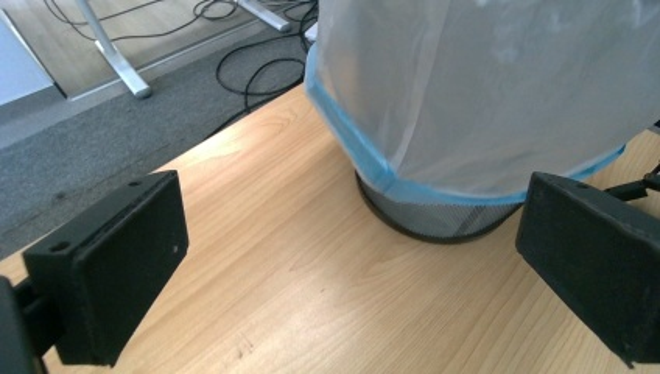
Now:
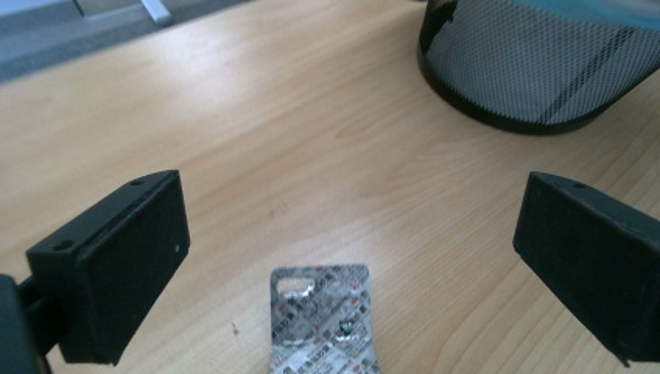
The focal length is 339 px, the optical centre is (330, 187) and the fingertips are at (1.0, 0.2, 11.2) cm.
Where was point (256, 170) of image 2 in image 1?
[225, 313]
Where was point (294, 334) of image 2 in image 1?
out of view
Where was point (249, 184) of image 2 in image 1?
[221, 328]
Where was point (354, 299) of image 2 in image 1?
out of view
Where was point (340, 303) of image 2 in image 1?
out of view
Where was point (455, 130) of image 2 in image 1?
[389, 248]
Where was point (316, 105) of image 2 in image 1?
[272, 240]
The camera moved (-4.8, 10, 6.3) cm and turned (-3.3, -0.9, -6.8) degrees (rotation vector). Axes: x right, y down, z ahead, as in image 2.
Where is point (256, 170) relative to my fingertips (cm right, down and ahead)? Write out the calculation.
Same point in image 1: (225, 313)
Lens distortion: small
Corrected for the turn = (225, 313) rotated by (3.3, 0.9, 6.8) degrees = (220, 278)
Parallax in y = 278 - 170 = 108 px
Pixels from centre = 278 - 187 = 91 px
Depth = (focal length * move down - pixels from centre * move ahead) / parallax = (339 * 10 - 91 * 6.3) / 108 = (3390 - 573.3) / 108 = 2816.7 / 108 = 26.1 cm
Right of the camera = (x - centre x) * depth / focal length = (256 - 330) * 26.1 / 339 = -5.7 cm
Down from the camera = (y - centre y) * depth / focal length = (170 - 187) * 26.1 / 339 = -1.3 cm
From the fingertips = (right, down, depth) - fingertips = (-5.7, -1.3, 26.1) - (1.0, 0.2, 11.2) = (-6.7, -1.5, 14.9) cm
Between the fingers? no
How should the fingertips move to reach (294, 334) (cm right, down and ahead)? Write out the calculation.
Same point in image 1: out of view, so can't triangulate
Depth ~ 19.0 cm
Right of the camera = (x - centre x) * depth / focal length = (294 - 330) * 19.0 / 339 = -2.0 cm
Down from the camera = (y - centre y) * depth / focal length = (334 - 187) * 19.0 / 339 = 8.2 cm
From the fingertips = (right, down, depth) - fingertips = (-2.0, 8.2, 19.0) - (1.0, 0.2, 11.2) = (-3.0, 8.0, 7.8) cm
Between the fingers? no
